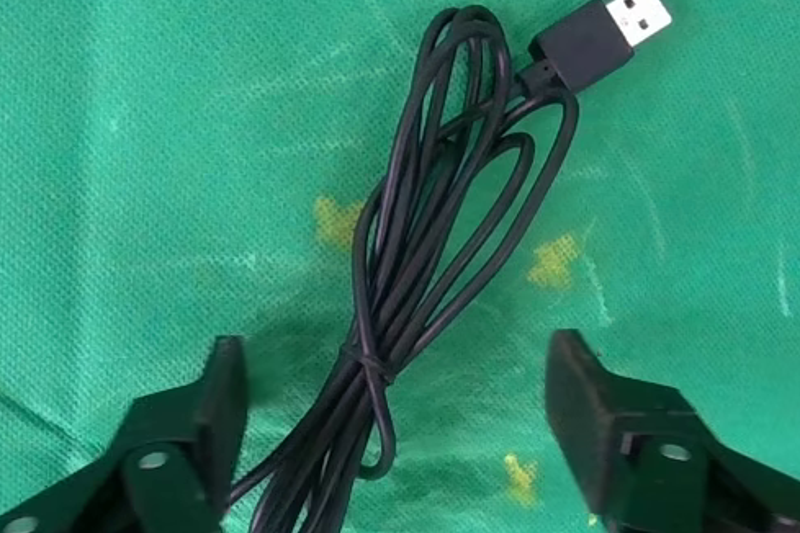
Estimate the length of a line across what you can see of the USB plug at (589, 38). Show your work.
True size ≈ 1.6 cm
Opposite edges: (573, 13), (611, 72)
Size in pixels = √((611 − 573)² + (72 − 13)²) = 70 px
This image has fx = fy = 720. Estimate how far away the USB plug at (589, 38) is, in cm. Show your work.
Distance from the camera = focal length × true size / size in pixels = 720 × 1.6 / 70 = 16.5 cm
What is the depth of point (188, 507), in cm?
10.0
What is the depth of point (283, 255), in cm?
16.6
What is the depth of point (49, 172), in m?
0.15
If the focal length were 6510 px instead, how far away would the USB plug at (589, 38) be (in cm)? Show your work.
Distance from the camera = focal length × true size / size in pixels = 6510 × 1.6 / 70 = 148.8 cm
